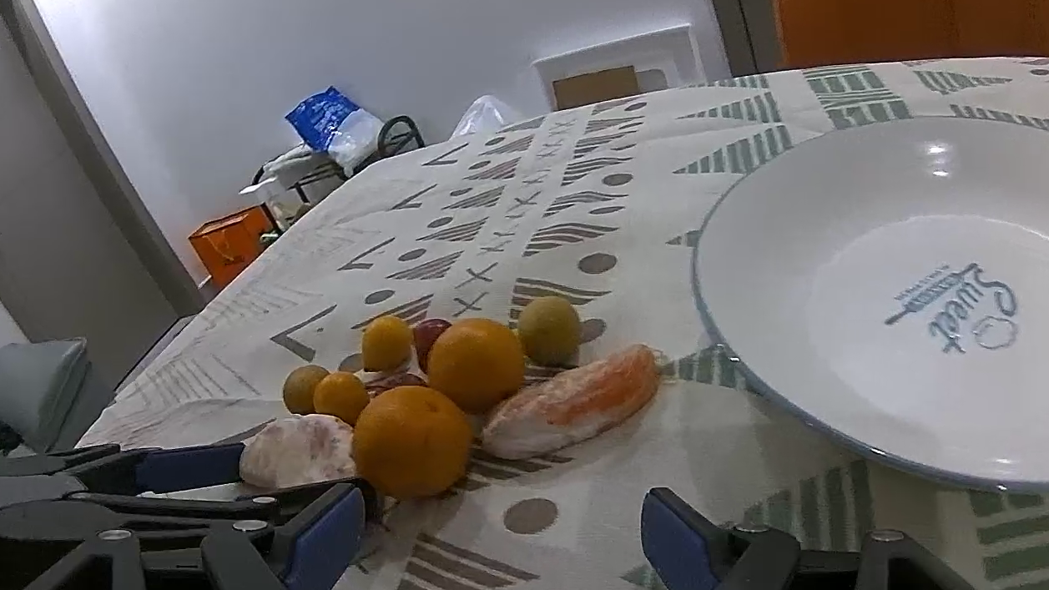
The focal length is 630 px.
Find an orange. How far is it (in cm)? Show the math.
Location: (410, 441)
Edges: (352, 442), (471, 442)
Apparent size = 471 - 352 = 119 px
Physical size ≈ 4.2 cm
Depth = focal length · physical size / apparent size = 630 · 4.2 / 119 = 22.2 cm
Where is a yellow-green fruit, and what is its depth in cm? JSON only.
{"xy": [299, 388], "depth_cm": 28.2}
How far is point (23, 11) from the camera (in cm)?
174.9
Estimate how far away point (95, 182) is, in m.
2.285
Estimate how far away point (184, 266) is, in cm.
264.1
